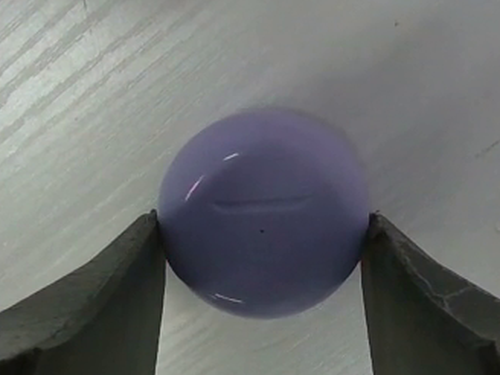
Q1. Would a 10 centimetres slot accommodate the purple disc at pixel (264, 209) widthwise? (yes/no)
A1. yes

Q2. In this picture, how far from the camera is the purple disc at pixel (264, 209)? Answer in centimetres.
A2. 13.0 centimetres

